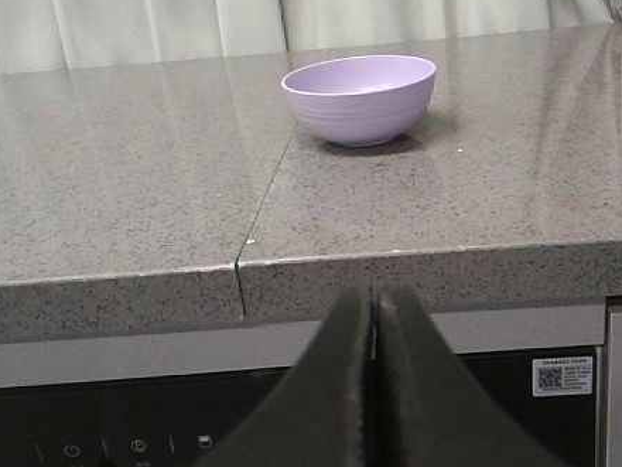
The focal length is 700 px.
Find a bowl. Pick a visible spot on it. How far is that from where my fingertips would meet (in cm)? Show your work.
Where the fingertips would meet: at (375, 339), depth ≈ 12.0 cm
Bowl: at (359, 101), depth ≈ 54.5 cm
Ahead = object depth - fingertip depth = 54.5 - 12.0 = 42.5 cm
Right of the fingertips ≈ -1.2 cm
Down from the fingertips ≈ -7.8 cm
Total distance = sqrt(ahead^2 + right^2 + down^2) = sqrt(42.5^2 + (-1.2)^2 + (-7.8)^2) = 43.2 cm
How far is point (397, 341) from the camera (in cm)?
9.7
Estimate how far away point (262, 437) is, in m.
0.073
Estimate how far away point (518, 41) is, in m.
0.941
